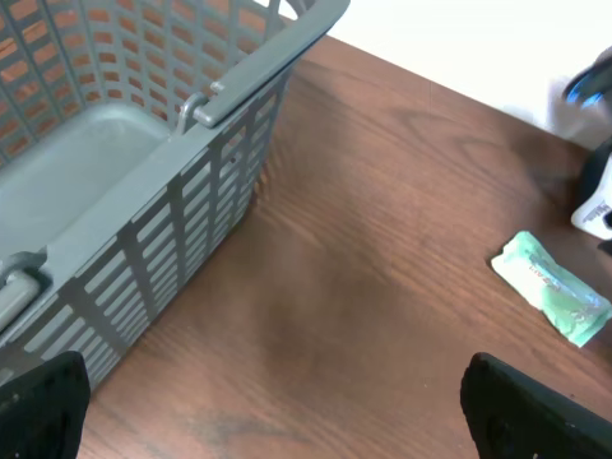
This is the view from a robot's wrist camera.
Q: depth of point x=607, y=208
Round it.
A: 20 inches
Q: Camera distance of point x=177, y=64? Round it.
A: 16 inches
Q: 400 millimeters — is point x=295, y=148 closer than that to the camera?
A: no
